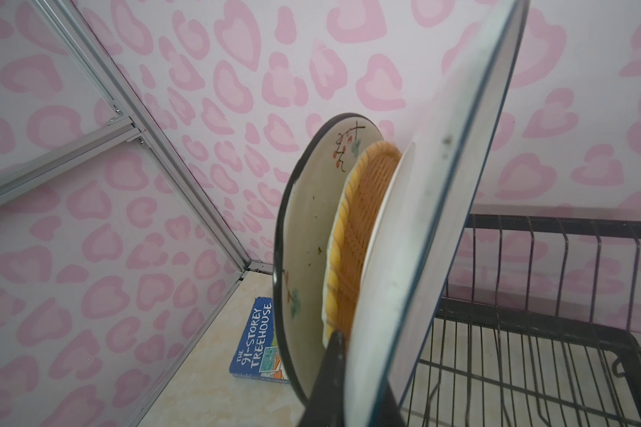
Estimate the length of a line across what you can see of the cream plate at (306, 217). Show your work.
Actual size ≈ 13.5 cm
Opposite edges: (281, 357), (347, 113)
Size in the image = √((347 - 281)² + (357 - 113)²) = 253 px
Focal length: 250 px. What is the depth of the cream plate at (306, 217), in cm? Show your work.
Distance from the camera = focal length × actual size / size in the image = 250 × 13.5 / 253 = 13.3 cm
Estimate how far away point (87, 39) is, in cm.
41.1
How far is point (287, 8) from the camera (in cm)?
29.4
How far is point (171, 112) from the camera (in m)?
0.468
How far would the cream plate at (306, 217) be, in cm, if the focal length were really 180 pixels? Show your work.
Distance from the camera = focal length × actual size / size in the image = 180 × 13.5 / 253 = 9.6 cm
